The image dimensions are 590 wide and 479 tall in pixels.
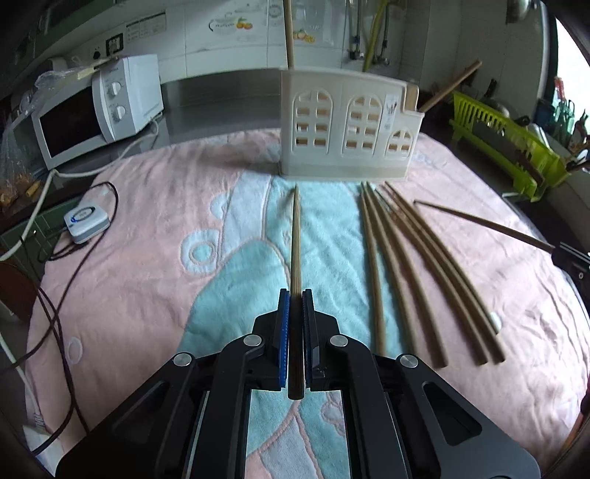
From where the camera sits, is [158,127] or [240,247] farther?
[158,127]

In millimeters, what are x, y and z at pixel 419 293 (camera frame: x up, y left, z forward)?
(-49, -107, 175)

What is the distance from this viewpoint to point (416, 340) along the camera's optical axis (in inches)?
5.78

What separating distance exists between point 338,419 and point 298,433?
27 millimetres

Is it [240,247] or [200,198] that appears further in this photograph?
[200,198]

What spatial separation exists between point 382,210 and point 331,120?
0.120m

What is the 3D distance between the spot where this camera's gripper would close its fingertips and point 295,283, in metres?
0.009

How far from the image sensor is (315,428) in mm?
106

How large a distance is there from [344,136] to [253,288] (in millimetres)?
201

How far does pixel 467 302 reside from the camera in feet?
0.548

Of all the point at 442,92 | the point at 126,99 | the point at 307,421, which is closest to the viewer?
the point at 307,421

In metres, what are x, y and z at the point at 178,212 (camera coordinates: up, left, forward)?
(0.029, 0.137, 0.236)

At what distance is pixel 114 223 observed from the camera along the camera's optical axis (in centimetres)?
21.8

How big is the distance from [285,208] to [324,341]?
0.184 meters

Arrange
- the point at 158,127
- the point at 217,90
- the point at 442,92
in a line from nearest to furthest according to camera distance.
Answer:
the point at 442,92, the point at 158,127, the point at 217,90

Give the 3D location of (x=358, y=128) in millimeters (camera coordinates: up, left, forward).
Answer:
(132, -73, 244)

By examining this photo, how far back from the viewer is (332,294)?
176 millimetres

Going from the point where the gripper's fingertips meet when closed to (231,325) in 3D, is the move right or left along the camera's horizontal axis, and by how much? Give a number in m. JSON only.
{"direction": "left", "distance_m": 0.048}

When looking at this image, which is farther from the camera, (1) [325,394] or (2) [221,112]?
(2) [221,112]

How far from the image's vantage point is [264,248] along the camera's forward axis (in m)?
0.206

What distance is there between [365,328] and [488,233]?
0.248m

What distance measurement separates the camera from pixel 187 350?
0.441ft

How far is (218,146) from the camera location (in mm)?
366

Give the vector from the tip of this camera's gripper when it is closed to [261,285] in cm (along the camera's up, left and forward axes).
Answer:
(-0.3, 2.9, 4.8)

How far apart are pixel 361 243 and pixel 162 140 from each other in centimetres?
49.1

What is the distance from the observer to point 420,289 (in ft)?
0.580

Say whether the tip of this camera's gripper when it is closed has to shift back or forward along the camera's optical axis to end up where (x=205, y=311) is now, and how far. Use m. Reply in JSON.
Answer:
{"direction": "forward", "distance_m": 0.027}
